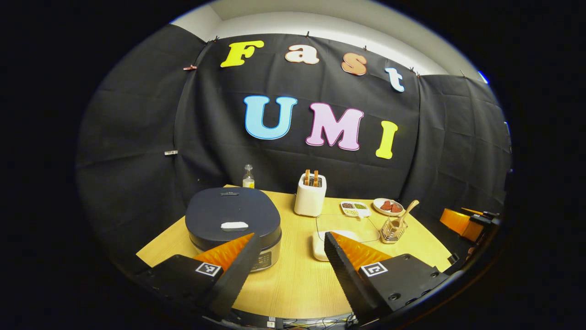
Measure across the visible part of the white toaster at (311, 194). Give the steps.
Actual span ~ 12.0 cm
Opposite edges: (296, 192), (324, 197)
Apparent span = sqrt((324 - 296)**2 + (197 - 192)**2) = 28 px
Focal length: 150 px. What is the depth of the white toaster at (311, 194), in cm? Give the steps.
Distance from the camera = focal length * actual span / apparent span = 150 * 12.0 / 28 = 64.3 cm
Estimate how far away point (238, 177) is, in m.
0.873
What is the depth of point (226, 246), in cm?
10.3
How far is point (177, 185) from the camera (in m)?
0.812
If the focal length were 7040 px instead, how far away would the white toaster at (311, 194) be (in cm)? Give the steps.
Distance from the camera = focal length * actual span / apparent span = 7040 * 12.0 / 28 = 3017.1 cm
